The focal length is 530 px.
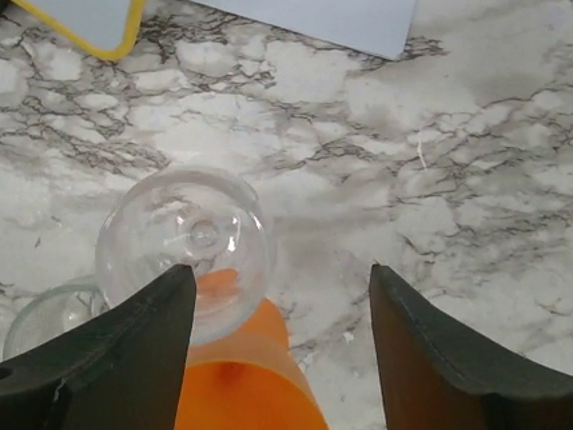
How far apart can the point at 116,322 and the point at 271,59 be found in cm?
28.3

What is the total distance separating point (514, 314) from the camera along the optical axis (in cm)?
37.6

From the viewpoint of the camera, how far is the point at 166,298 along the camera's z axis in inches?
4.71

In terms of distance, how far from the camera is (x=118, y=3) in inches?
11.17

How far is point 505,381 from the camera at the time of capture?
69 mm

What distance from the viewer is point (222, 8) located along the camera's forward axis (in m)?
0.35

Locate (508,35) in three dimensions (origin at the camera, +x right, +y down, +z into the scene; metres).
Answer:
(0.159, -0.129, 0.366)

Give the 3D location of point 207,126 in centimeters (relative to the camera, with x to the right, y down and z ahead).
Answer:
(-5.3, -6.0, 35.3)

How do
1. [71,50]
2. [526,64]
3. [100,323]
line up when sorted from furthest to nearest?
[526,64] → [71,50] → [100,323]

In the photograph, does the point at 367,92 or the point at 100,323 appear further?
the point at 367,92

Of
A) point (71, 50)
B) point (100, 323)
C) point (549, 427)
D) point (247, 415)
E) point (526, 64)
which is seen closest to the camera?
point (549, 427)

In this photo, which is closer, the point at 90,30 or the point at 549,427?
the point at 549,427

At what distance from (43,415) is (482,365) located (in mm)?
60

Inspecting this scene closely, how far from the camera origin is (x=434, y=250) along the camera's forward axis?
0.37 metres

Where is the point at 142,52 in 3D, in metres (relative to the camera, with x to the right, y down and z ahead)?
(-0.095, -0.107, 0.347)

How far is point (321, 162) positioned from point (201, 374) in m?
0.20

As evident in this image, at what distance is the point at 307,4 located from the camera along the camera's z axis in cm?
35.1

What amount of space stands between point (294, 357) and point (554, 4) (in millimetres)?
314

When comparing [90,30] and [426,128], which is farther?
[426,128]

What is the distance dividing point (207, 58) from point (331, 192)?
0.12m

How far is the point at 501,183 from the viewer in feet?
1.22

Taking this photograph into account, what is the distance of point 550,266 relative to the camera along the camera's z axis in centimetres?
37.6

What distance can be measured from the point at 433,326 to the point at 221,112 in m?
0.28
